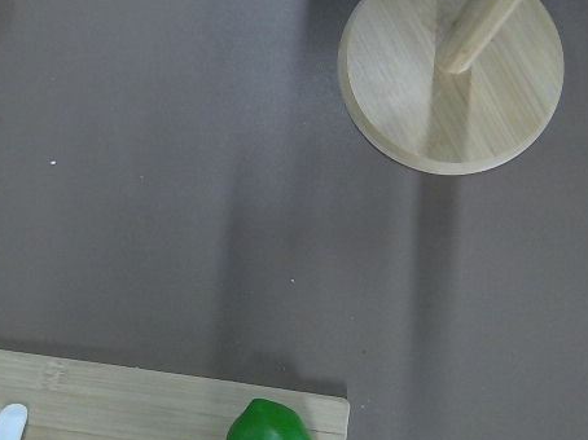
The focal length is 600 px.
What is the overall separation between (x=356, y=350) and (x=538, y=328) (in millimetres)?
117

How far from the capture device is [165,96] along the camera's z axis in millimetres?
413

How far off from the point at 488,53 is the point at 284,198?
16.6 cm

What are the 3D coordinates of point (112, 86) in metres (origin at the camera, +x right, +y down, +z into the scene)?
(-0.126, -0.093, 0.413)

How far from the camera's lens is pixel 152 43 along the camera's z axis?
419mm

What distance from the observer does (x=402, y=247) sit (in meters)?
0.400

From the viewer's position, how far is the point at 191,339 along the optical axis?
384mm

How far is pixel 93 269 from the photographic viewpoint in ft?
1.280

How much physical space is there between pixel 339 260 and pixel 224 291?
7.9cm

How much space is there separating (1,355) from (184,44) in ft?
0.789

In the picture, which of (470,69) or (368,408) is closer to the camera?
(368,408)

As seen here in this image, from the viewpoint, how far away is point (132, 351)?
0.382 meters

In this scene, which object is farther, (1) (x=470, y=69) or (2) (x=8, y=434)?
(1) (x=470, y=69)

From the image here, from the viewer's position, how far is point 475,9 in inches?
13.36

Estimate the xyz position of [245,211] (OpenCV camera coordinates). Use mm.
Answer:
(-33, -6, 401)

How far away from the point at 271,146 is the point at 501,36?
6.67 inches

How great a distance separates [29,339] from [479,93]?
1.110 feet

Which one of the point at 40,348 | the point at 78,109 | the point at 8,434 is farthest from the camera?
the point at 78,109

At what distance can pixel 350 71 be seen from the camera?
40.8cm

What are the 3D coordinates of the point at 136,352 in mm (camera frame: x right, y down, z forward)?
(-102, 87, 382)

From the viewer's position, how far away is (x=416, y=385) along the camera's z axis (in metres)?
0.385

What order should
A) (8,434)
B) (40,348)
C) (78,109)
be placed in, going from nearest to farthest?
(8,434) → (40,348) → (78,109)

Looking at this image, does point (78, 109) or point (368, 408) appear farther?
point (78, 109)
